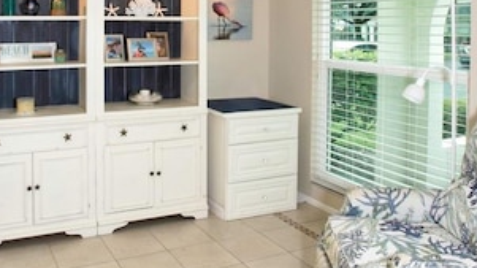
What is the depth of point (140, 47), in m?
4.461
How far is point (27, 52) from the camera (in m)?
4.125
